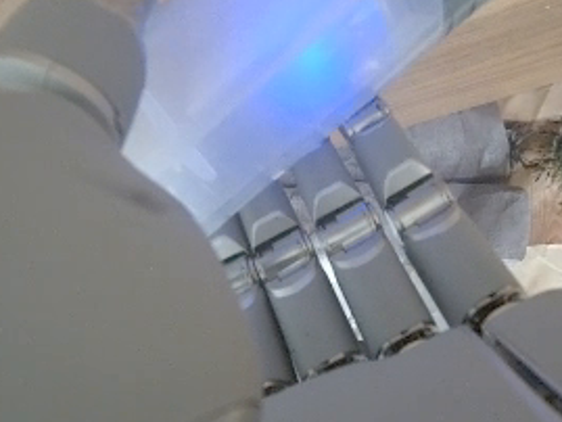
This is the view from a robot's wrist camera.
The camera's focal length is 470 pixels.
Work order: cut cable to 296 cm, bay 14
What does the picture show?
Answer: A grey robotic hand with jointed fingers is at a translucent, pale object with a blue glow, above a wooden surface.
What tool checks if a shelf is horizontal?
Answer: A spirit level
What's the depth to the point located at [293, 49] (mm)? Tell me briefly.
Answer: Somewhere near 106 millimeters.
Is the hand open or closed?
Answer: Partly open, fingers extended
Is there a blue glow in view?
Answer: Yes, a blue glow shows near the top of the photo.
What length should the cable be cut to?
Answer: The cable should be cut to 296 cm.
